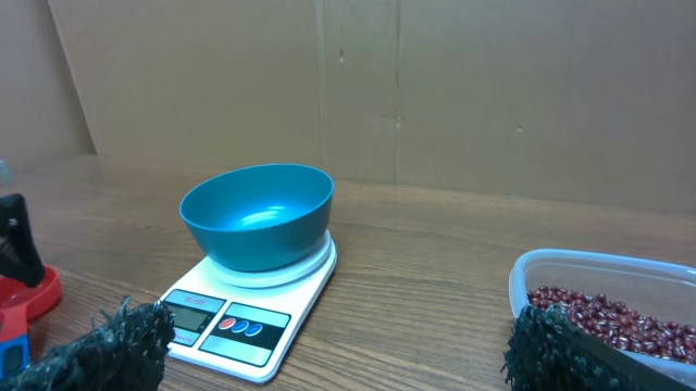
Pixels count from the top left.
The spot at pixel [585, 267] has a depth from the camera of 30 centimeters.
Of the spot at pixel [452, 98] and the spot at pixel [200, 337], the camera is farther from the spot at pixel [452, 98].
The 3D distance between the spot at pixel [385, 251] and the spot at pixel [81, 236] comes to 46 centimeters.
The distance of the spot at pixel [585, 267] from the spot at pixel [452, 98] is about 34 centimeters.
